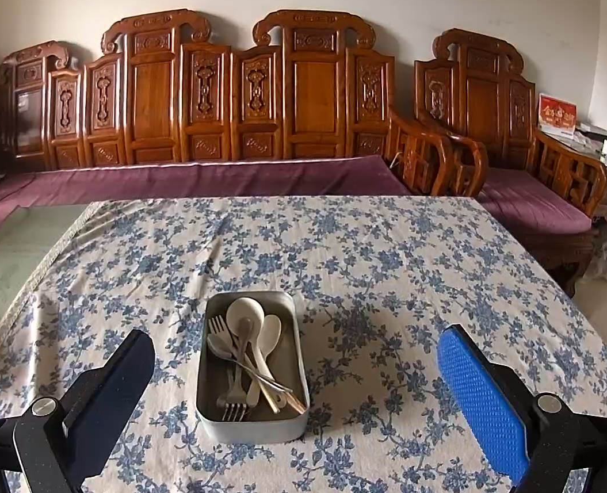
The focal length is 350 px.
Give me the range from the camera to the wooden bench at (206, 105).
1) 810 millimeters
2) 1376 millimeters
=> 2
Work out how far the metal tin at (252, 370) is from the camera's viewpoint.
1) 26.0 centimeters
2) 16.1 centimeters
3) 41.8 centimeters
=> 3
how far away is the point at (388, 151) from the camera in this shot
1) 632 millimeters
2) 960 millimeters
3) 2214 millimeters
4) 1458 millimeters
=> 4
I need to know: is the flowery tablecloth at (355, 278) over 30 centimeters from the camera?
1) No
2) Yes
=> 2
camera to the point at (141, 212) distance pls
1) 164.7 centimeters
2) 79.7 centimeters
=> 2
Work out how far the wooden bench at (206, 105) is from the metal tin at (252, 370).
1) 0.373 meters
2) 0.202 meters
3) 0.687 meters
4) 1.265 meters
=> 4
